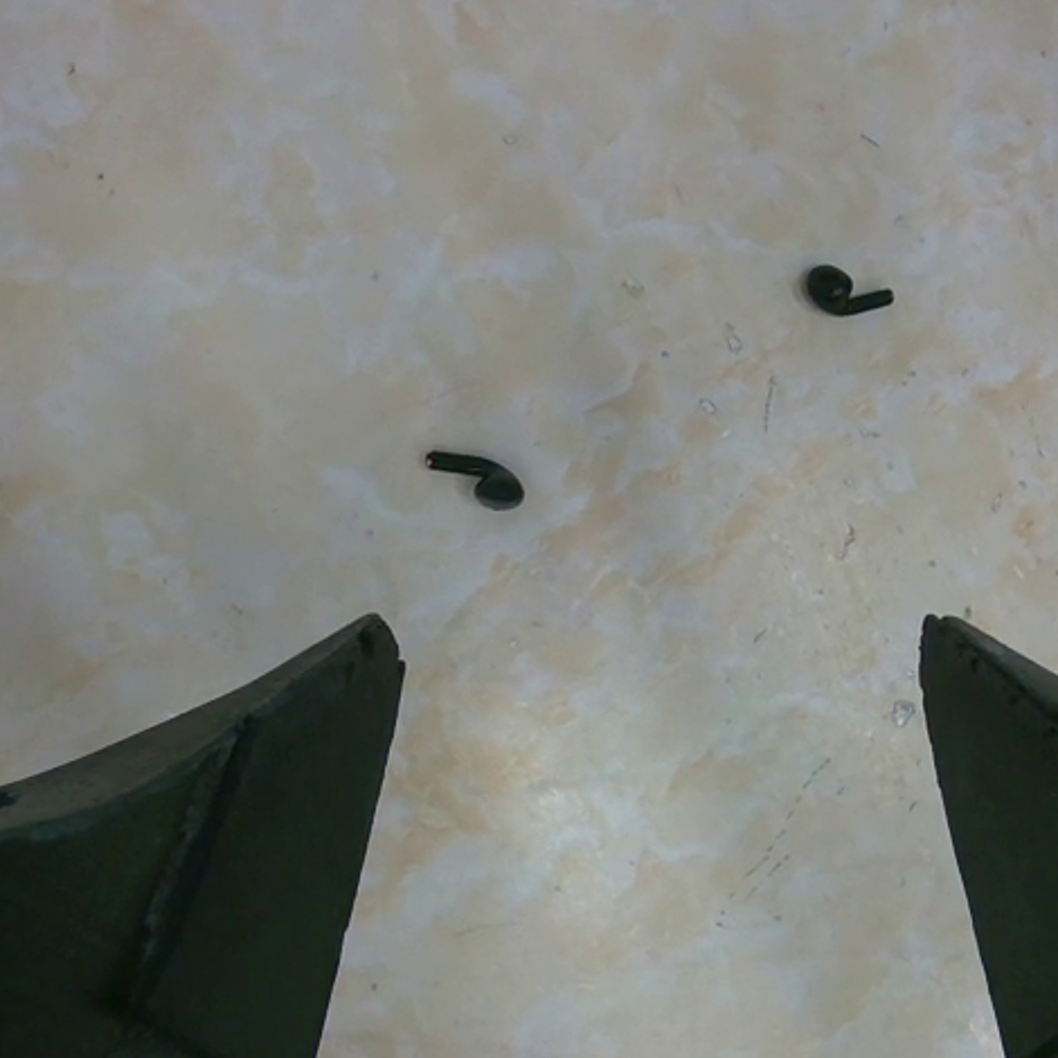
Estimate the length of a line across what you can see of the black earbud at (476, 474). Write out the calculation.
Real size ≈ 2.8 cm
Edge pixels: (446, 453), (518, 503)
Size in pixels = √((518 - 446)² + (503 - 453)²) = 88 px
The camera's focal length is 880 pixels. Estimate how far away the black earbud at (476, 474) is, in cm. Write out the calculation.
Distance = focal length × real size / size in pixels = 880 × 2.8 / 88 = 28.0 cm
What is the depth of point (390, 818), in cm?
27.6
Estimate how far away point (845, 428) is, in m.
0.312
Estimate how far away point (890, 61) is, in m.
0.319
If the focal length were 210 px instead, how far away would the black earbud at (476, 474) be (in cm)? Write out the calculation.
Distance = focal length × real size / size in pixels = 210 × 2.8 / 88 = 6.7 cm
